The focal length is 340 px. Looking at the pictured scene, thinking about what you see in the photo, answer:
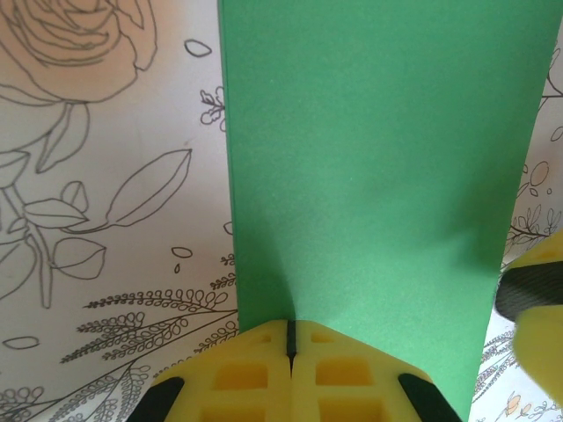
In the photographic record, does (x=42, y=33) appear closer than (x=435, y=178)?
Yes

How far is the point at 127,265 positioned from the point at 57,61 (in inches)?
1.51

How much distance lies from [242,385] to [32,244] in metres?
0.049

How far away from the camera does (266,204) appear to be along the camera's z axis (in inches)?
3.07

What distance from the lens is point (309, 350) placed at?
0.073 m

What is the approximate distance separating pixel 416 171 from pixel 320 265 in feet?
0.120

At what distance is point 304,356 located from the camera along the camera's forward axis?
0.231 feet

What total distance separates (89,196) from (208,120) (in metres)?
0.026

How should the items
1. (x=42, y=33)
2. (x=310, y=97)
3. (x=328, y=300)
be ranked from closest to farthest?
(x=42, y=33), (x=310, y=97), (x=328, y=300)

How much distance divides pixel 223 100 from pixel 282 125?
0.54 inches

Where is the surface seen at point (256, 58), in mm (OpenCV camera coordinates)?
(-5, -30, 66)

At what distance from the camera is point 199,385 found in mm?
61

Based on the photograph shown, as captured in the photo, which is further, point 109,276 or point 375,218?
point 375,218

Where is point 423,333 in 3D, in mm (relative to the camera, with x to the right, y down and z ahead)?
(49, 43, 121)

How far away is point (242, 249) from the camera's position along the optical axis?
79mm

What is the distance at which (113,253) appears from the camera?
68mm

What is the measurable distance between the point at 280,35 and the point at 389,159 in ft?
0.134

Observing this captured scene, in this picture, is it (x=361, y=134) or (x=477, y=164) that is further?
(x=477, y=164)

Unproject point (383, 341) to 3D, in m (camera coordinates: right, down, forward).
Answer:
(0.033, 0.043, 0.113)

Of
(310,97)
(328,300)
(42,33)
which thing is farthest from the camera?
(328,300)

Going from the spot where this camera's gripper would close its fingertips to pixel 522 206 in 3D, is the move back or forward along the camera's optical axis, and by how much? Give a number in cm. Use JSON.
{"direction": "forward", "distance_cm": 2.6}

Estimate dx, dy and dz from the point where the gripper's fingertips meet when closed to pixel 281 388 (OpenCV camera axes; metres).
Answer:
(-0.002, -0.003, -0.034)

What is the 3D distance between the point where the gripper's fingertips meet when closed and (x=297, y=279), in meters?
0.017

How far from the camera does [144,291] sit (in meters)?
0.073

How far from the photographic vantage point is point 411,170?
0.092m

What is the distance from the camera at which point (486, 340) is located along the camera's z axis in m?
0.143

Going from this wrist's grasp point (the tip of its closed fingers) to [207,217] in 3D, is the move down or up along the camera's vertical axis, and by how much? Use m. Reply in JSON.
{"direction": "up", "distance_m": 0.033}
